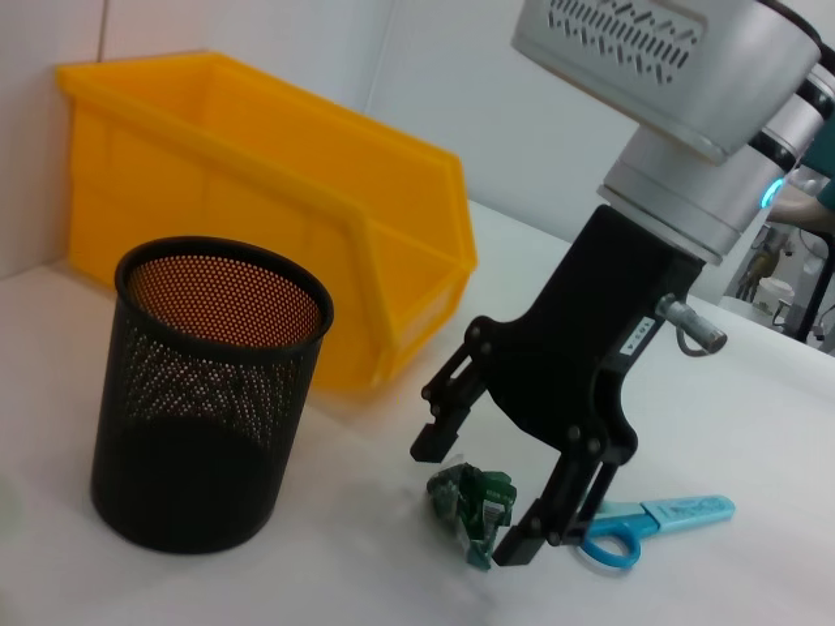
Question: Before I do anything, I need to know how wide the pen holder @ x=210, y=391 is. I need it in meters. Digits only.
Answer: 0.076

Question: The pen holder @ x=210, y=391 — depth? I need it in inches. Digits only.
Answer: 11.2

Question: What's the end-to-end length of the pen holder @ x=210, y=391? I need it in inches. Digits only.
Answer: 5.1

